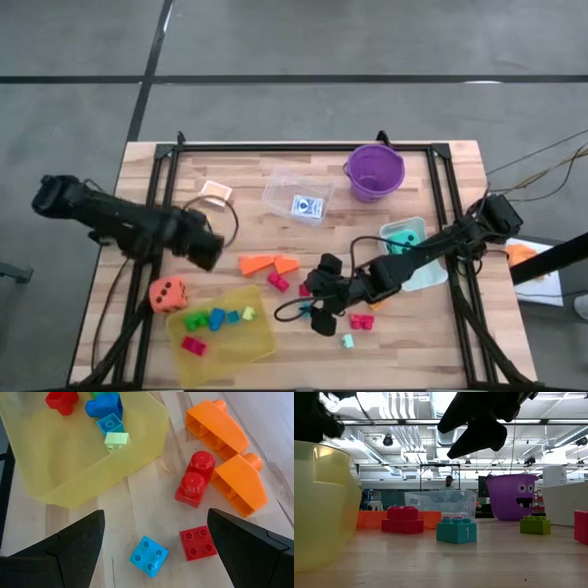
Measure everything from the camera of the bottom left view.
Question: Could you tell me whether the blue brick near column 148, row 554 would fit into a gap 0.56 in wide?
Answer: no

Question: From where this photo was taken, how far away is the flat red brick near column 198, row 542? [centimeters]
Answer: It's 18.6 cm away.

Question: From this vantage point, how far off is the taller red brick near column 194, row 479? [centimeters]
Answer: The depth is 19.8 cm.

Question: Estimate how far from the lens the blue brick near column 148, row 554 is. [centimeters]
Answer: About 18.8 cm.

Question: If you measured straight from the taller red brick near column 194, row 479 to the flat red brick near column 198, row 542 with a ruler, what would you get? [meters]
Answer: I'd say 0.069 m.

